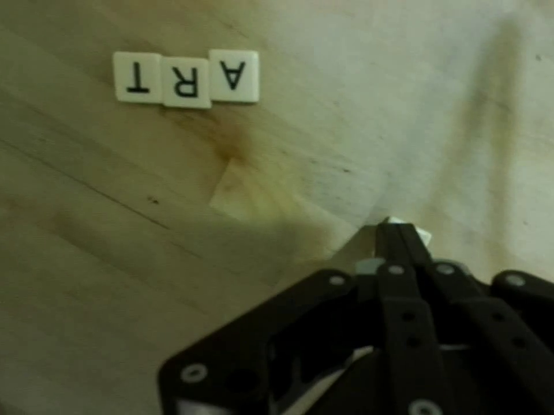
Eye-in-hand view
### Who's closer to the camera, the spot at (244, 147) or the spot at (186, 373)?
The spot at (186, 373) is the nearer one.

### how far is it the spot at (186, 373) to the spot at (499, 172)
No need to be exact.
I get 14 centimetres.

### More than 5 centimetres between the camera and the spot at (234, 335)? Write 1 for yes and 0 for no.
1

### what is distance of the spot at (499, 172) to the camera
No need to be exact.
16 centimetres.

